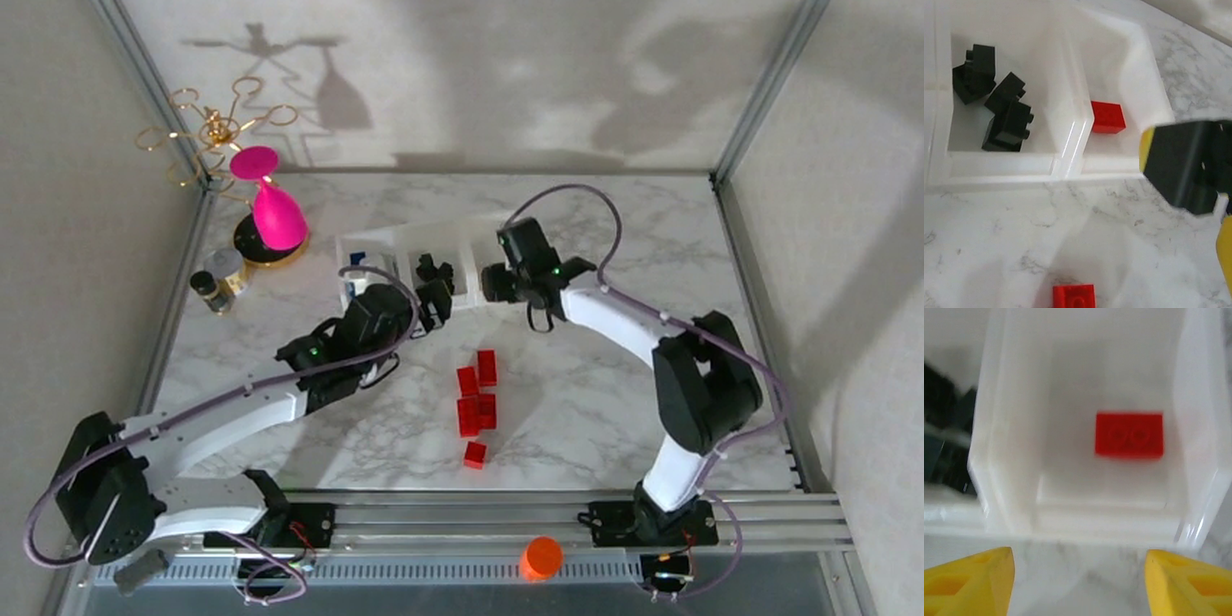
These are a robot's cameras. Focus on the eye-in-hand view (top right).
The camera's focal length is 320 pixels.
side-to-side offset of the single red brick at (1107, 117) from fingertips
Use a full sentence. Seen from the wrist camera, the single red brick at (1107, 117) is offset from the fingertips by 57 mm right.
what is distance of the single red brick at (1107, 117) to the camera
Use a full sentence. The distance from the camera to the single red brick at (1107, 117) comes out to 368 mm.
